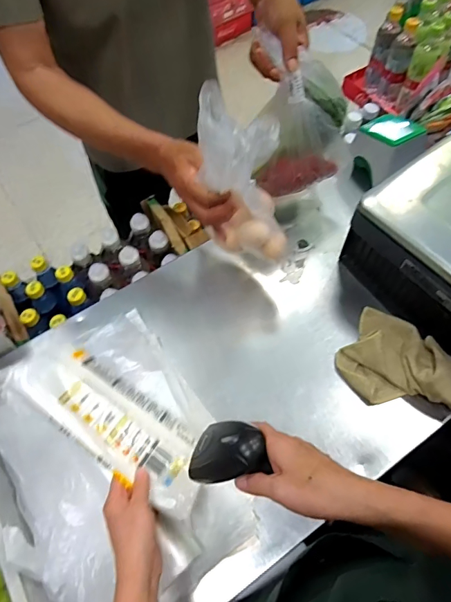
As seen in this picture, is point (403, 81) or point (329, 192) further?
point (403, 81)

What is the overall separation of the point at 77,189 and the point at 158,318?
4.436ft

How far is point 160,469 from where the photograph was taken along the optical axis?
52.0cm

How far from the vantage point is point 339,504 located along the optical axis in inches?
13.49

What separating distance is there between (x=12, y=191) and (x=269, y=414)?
6.378 feet

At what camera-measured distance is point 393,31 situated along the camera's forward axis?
103.8cm

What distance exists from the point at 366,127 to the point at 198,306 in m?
0.504

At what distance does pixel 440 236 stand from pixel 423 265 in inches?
1.93

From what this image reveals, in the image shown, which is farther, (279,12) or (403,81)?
(403,81)

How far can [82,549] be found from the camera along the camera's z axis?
1.765 ft

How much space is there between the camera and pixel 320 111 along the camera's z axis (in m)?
0.660

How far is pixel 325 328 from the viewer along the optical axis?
28.58 inches

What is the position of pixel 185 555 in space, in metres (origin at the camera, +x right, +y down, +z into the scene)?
(-0.051, 0.319, 0.516)

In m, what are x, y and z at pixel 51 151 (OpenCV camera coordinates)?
(-0.787, -0.675, 1.861)

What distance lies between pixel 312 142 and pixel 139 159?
0.943ft

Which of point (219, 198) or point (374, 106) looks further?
point (374, 106)

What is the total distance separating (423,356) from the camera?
0.650m

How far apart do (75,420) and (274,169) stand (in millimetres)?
515

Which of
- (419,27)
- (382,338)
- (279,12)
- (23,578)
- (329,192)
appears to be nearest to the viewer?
(23,578)

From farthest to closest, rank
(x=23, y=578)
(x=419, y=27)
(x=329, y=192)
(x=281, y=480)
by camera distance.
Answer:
(x=419, y=27), (x=329, y=192), (x=23, y=578), (x=281, y=480)

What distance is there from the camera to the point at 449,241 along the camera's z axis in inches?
23.13

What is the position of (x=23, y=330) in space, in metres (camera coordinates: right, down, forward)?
(-0.391, 0.057, 0.795)

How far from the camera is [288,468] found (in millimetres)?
374
